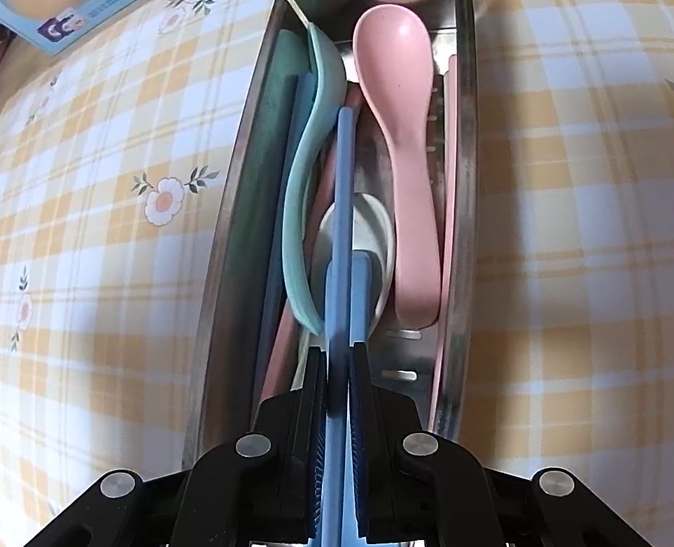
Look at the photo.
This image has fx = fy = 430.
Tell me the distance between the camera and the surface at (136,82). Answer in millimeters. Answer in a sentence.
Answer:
Looking through the camera, the surface at (136,82) is about 277 mm away.
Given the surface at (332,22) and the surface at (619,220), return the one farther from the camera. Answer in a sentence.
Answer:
Of the pair the surface at (332,22) and the surface at (619,220), the one farther out is the surface at (332,22).
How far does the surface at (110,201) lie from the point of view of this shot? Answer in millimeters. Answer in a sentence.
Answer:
The surface at (110,201) lies at roughly 253 mm from the camera.
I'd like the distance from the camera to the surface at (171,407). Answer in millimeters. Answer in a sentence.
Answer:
Looking through the camera, the surface at (171,407) is about 199 mm away.
